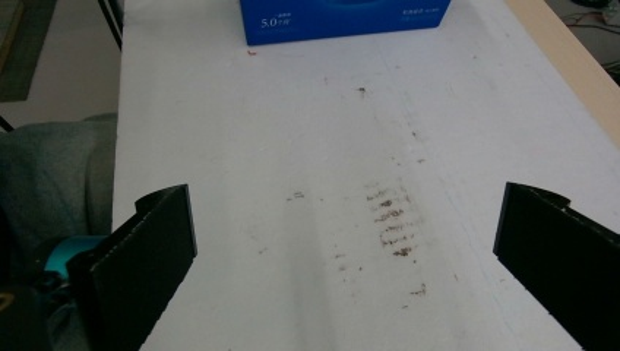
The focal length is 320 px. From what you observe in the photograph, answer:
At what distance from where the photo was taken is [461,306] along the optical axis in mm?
252

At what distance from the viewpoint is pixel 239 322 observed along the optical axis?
0.791ft

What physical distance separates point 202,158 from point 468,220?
0.834 ft

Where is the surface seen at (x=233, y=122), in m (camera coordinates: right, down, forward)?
(-0.078, -0.054, 0.326)

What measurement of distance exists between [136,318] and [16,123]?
1374 millimetres

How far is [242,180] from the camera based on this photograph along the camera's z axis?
29.6 centimetres

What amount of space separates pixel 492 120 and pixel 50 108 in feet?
4.361

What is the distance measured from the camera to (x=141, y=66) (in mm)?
356

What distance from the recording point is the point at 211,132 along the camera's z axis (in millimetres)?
319

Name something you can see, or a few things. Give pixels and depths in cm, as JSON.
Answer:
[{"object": "box", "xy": [344, 18], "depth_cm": 36.5}]

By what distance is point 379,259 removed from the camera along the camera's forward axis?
26.8cm

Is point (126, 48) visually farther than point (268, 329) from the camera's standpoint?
Yes

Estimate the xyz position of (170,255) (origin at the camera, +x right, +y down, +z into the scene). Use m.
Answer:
(-0.037, 0.021, 0.083)

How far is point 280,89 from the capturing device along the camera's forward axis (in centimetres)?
34.8

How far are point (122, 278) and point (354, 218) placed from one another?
9.18 inches

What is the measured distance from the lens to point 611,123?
34.6 centimetres

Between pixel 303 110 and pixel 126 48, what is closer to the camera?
pixel 303 110

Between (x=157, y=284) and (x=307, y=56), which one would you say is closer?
(x=157, y=284)
